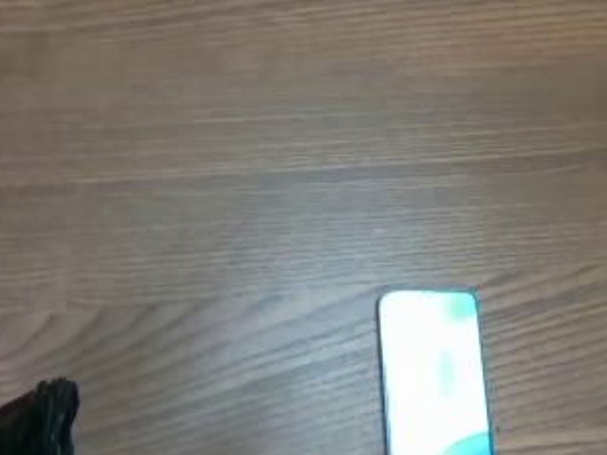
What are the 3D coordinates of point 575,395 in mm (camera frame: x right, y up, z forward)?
(206, -128, 476)

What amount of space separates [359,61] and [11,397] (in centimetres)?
34.4

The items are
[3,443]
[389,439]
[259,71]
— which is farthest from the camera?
[259,71]

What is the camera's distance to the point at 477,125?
525mm

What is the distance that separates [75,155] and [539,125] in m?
0.366

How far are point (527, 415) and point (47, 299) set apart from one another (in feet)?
1.131

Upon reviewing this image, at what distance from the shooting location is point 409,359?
462mm

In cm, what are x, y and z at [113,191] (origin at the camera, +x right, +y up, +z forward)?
(-13.2, 2.6, 47.8)

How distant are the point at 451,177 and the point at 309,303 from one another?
0.152 m

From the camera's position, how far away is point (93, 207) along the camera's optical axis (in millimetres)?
474

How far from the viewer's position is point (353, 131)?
0.512 m

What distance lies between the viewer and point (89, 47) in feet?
1.654

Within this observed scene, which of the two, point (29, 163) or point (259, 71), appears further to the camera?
point (259, 71)

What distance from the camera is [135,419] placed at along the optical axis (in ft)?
1.447

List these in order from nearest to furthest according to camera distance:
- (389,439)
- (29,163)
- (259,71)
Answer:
(389,439) < (29,163) < (259,71)

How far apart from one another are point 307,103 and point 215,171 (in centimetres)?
9.1

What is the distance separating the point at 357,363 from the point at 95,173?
22.9cm

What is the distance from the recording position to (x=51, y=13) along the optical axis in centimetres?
50.8

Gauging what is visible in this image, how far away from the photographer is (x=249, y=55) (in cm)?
51.8

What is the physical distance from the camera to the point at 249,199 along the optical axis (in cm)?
48.8

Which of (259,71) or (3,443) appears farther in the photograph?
(259,71)

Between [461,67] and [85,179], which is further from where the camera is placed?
[461,67]

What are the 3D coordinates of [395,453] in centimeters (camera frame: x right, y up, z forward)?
(6.4, -15.4, 44.5)
